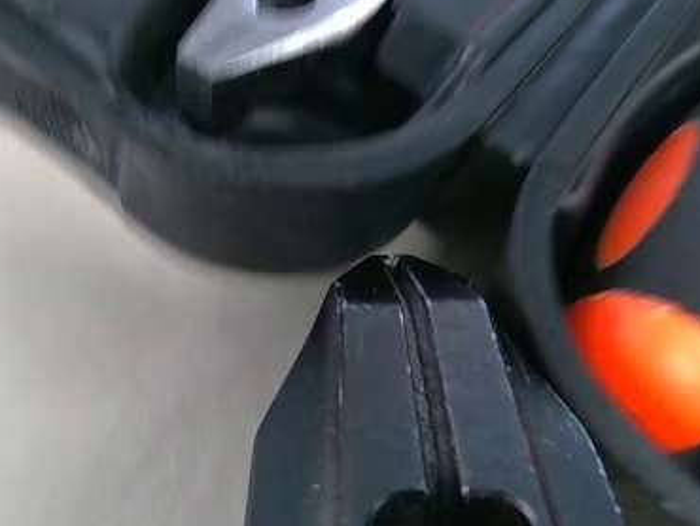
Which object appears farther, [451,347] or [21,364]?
[21,364]

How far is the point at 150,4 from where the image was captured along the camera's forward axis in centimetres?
8.7

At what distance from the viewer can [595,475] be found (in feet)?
0.208

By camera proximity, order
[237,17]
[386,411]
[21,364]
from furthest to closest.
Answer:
[21,364], [237,17], [386,411]

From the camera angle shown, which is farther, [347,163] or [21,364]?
[21,364]

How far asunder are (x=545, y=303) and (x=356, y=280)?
0.068 ft

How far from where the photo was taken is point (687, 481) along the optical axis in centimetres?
6.8

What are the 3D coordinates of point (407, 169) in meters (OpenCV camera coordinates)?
(0.006, -0.009, 0.074)

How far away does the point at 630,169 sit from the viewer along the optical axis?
0.096 m

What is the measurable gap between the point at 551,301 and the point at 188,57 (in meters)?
0.046

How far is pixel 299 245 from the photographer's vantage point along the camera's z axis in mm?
81

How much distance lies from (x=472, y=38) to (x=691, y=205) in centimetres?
3.6

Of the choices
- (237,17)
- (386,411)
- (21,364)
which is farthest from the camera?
(21,364)

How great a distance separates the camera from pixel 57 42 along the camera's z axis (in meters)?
0.073

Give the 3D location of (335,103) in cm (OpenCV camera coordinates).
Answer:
(-0.2, -2.0, 9.1)

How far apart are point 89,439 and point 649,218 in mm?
81

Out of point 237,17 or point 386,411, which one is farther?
point 237,17

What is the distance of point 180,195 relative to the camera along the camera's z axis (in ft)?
0.240

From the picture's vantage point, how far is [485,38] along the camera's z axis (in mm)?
85

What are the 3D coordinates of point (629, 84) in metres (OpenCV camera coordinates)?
(0.033, -0.021, 0.089)

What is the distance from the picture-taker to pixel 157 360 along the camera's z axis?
11.0cm

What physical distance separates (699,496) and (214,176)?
2.07 inches

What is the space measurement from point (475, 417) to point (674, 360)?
0.122 ft
